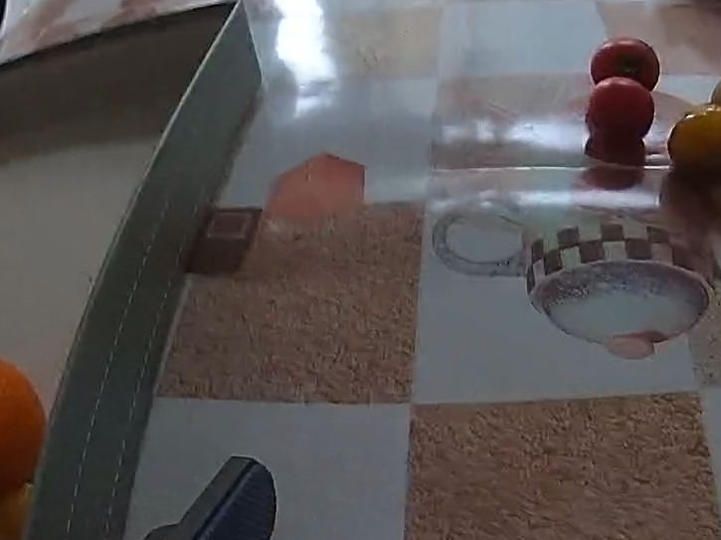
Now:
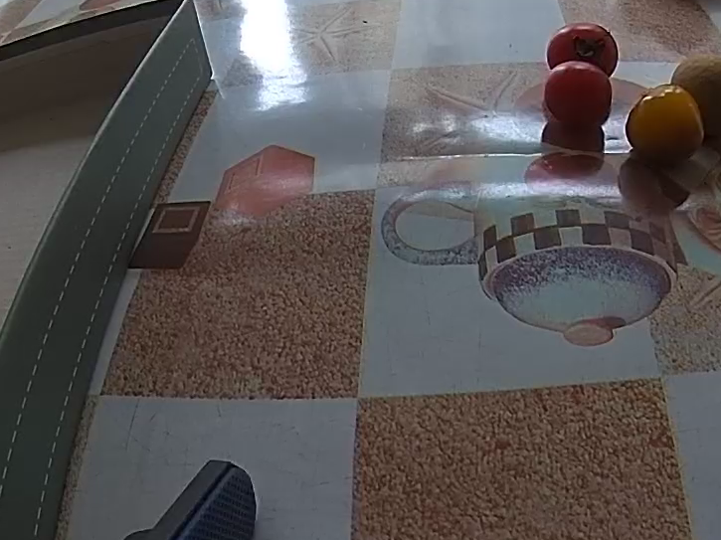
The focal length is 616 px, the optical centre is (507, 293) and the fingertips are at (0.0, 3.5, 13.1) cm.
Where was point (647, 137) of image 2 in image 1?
[688, 154]
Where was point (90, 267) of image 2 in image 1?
[156, 270]
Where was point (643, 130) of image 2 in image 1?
[685, 147]
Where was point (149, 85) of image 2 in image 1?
[205, 91]
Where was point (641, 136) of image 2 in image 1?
[682, 153]
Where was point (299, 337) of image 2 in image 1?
[354, 344]
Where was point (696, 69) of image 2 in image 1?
out of view
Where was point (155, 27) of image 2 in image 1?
[203, 33]
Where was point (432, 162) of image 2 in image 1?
[480, 174]
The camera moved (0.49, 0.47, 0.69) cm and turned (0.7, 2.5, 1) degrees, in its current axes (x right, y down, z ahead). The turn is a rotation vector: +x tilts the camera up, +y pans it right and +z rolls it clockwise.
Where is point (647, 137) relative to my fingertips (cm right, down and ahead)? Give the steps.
Same point in image 1: (688, 154)
Lens distortion: small
With the camera's turn undone = (688, 154) rotated by (-0.7, -2.5, -1) degrees = (656, 161)
Shift in y = 161 - 137 = 24 px
Pixels from centre = 161 - 293 = -132 px
Depth = (focal length · move down - pixels from centre · move ahead) / shift = (616 · 0.47 - (-132) · 0.69) / 24 = (289.52 - (-91.08)) / 24 = 380.6 / 24 = 15.9 cm
Right of the camera ≈ 3.8 cm
Down from the camera ≈ -4.2 cm
From the fingertips = (right, down, depth) - fingertips = (3.8, -4.2, 15.9) - (0.0, 3.5, 13.1) = (3.8, -7.7, 2.8) cm
Between the fingers? no
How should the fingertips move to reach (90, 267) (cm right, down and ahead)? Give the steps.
Same point in image 1: (156, 270)
Lens distortion: too large to triangulate
Estimated depth ≈ 12.6 cm
Right of the camera ≈ -10.2 cm
Down from the camera ≈ -0.7 cm
From the fingertips = (right, down, depth) - fingertips = (-10.2, -0.7, 12.6) - (0.0, 3.5, 13.1) = (-10.2, -4.2, -0.5) cm
Between the fingers? no
